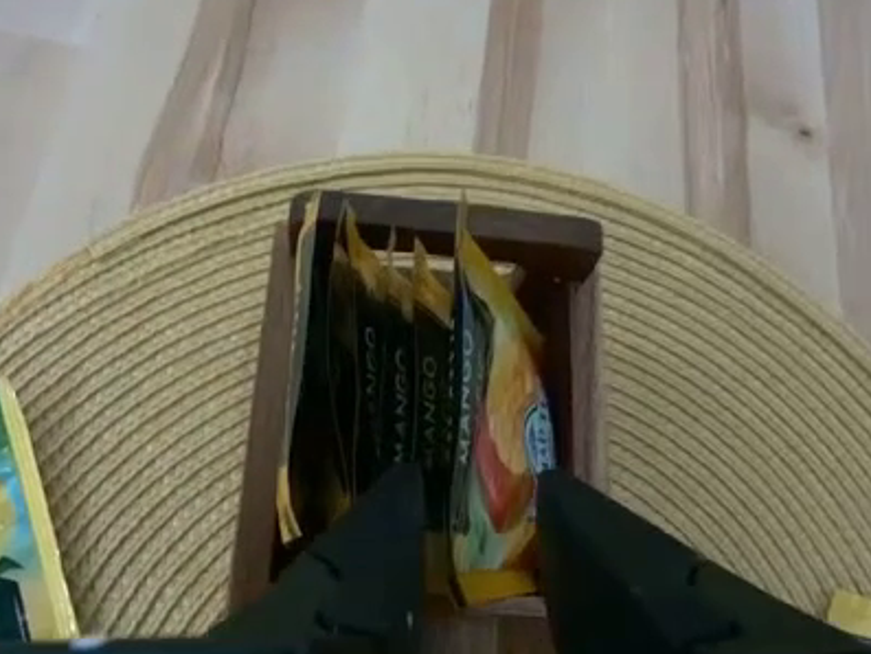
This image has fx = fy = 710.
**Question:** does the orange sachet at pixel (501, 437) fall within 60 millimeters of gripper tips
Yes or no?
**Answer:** yes

